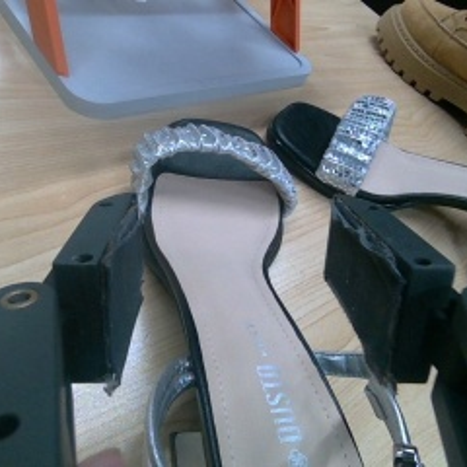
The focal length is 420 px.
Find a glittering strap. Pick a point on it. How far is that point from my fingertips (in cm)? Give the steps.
Where the fingertips would meet: at (245, 241), depth ≈ 11.2 cm
Glittering strap: at (364, 127), depth ≈ 29.0 cm
Ahead = object depth - fingertip depth = 29.0 - 11.2 = 17.8 cm
Right of the fingertips ≈ 9.8 cm
Down from the fingertips ≈ -7.5 cm
Total distance = √(ahead² + right² + down²) = √(17.8² + 9.8² + (-7.5)²) = 21.7 cm
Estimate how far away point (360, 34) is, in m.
0.525
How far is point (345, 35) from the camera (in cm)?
50.5
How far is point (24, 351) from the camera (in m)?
0.062
